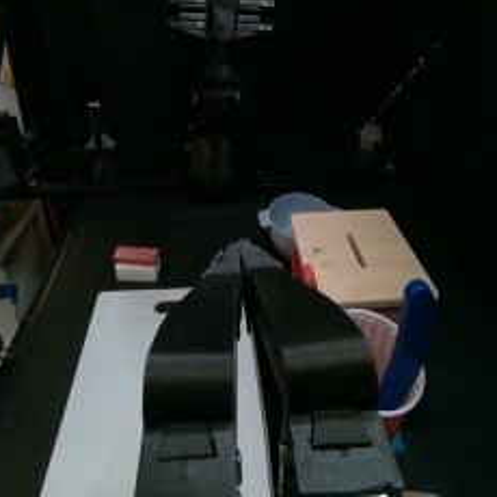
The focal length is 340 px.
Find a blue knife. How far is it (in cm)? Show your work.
Location: (409, 353)
Edges: (395, 343), (426, 351)
Size in the image = √((426 - 395)² + (351 - 343)²) = 32 px
True size ≈ 2.8 cm
Distance from the camera = focal length · true size / size in the image = 340 · 2.8 / 32 = 29.7 cm
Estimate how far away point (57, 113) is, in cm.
91.6
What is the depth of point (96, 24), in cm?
80.6
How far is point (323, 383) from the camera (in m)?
0.071
